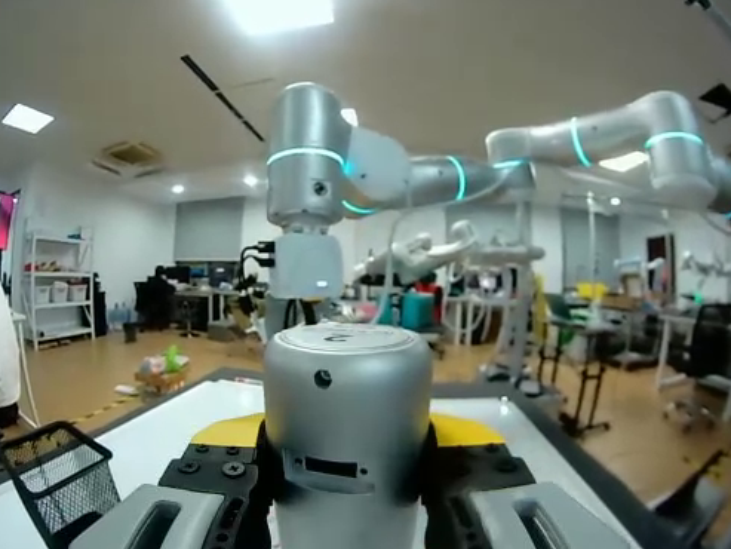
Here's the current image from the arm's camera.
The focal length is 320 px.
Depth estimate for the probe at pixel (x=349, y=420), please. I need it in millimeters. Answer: 69 millimeters
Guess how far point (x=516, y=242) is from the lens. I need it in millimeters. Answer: 1851 millimeters
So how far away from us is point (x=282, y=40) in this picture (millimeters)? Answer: 1718 millimeters
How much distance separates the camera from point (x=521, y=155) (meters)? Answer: 0.558 meters
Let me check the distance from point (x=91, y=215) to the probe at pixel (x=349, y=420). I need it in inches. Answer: 216.5 inches
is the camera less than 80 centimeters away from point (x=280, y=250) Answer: yep
